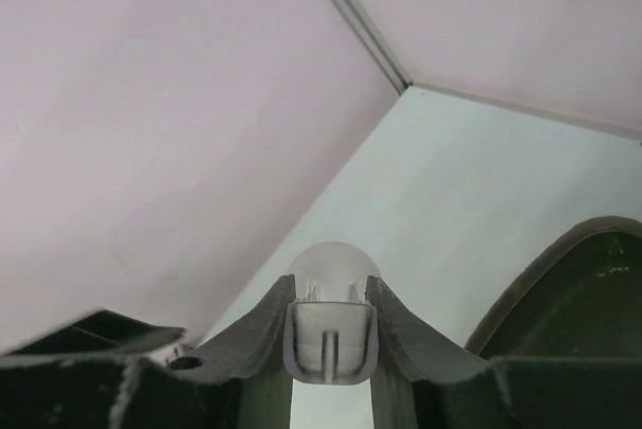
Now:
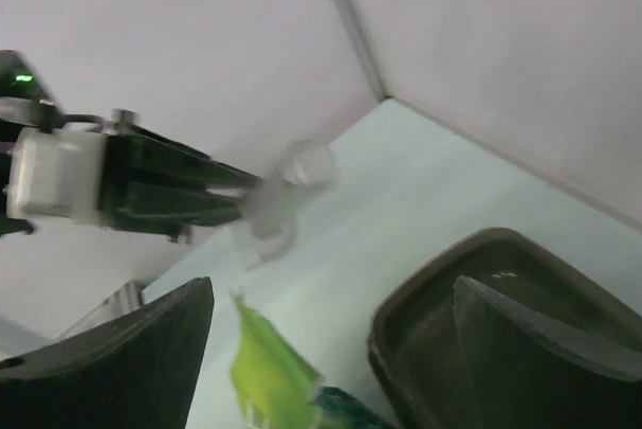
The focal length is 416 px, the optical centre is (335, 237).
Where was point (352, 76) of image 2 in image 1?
[364, 73]
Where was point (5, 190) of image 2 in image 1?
out of view
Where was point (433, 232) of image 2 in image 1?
[503, 231]
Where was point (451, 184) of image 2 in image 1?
[510, 168]
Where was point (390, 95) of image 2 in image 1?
[410, 82]
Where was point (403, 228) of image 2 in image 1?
[464, 233]
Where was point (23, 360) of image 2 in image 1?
on the gripper
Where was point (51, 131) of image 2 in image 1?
moved
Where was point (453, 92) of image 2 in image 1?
[487, 59]
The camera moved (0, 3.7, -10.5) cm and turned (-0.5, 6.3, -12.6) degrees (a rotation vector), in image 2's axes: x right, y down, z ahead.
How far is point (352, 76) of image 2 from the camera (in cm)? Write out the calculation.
Match in image 1: (364, 73)
Lens distortion: small
Without the rotation = (364, 73) rotated by (0.5, -6.3, 12.6) degrees = (354, 75)
Parallax in x = 354 − 352 = 2 px, too small to triangulate
Estimated depth ≈ 91.8 cm
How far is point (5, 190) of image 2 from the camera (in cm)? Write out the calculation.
Match in image 1: out of view, so can't triangulate
Estimated depth ≈ 30.5 cm
